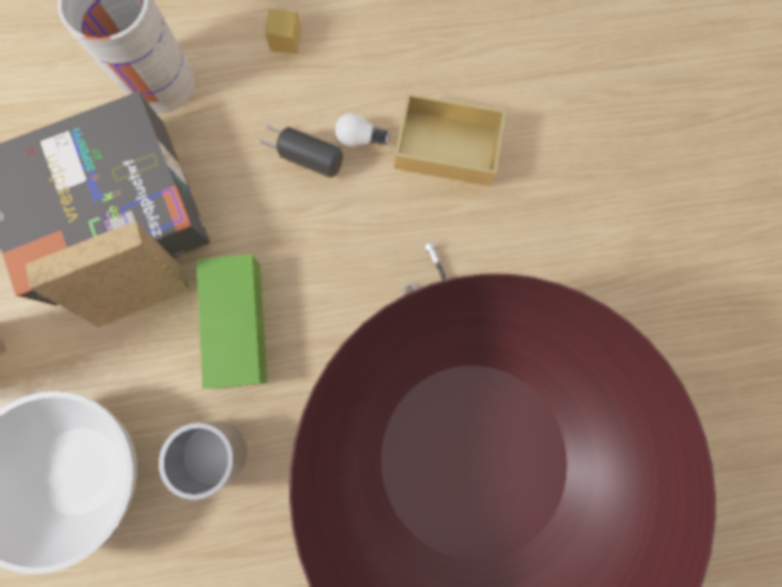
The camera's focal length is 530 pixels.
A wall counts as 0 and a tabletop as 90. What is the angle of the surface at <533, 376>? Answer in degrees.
54
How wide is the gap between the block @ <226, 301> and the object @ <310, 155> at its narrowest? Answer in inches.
3
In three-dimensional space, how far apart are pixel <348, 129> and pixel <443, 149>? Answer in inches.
3
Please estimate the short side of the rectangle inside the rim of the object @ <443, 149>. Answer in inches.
2
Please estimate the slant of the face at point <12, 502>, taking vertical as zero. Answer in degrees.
39
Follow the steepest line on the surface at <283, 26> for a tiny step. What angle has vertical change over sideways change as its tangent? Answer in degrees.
1
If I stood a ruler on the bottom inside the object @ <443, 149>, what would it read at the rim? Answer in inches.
1
